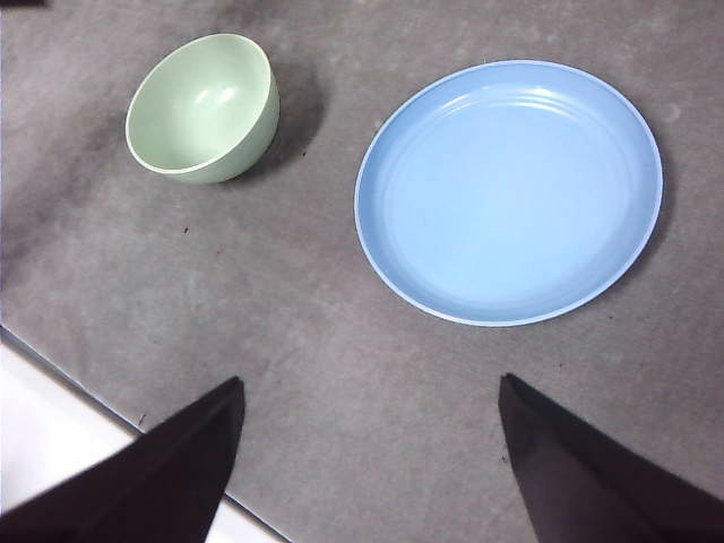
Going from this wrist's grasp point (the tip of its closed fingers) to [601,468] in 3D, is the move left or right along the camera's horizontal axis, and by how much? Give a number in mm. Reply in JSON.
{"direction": "right", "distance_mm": 35}

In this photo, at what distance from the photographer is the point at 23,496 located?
0.395 metres

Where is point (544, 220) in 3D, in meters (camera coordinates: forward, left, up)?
(0.348, -0.118, 0.034)

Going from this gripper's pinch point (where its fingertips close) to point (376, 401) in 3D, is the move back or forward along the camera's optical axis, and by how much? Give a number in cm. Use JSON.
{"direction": "forward", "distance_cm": 21.9}

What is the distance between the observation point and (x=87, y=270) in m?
0.463

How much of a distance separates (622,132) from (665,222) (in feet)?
0.217

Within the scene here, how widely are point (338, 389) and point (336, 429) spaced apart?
0.026 metres

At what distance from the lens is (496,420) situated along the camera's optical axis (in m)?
0.315

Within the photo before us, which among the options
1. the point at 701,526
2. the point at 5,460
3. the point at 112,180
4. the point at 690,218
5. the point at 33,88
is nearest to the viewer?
the point at 701,526

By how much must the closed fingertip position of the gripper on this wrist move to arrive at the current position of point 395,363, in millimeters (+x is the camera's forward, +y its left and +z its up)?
(224, -16, -34)

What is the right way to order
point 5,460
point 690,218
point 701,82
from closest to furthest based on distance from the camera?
point 690,218
point 701,82
point 5,460

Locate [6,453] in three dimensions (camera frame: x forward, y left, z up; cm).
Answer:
(41.4, 29.7, -14.9)

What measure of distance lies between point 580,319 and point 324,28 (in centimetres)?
35.5

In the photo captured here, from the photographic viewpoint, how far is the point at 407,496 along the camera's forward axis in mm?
315

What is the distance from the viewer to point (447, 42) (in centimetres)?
43.6

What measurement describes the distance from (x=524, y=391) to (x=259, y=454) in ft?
0.933

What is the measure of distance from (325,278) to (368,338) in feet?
0.197

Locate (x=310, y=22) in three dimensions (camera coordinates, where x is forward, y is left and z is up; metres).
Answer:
(0.496, 0.059, 0.240)

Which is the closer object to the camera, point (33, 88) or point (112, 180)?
point (112, 180)

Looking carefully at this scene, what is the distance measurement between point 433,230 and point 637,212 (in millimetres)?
131

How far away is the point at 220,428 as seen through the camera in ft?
0.343

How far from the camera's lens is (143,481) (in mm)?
79

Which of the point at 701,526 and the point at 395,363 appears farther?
the point at 395,363

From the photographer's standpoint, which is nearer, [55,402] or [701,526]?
[701,526]

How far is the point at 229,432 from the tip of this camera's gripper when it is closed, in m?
0.035

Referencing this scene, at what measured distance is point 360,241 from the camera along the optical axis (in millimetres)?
391

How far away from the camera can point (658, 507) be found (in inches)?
2.76
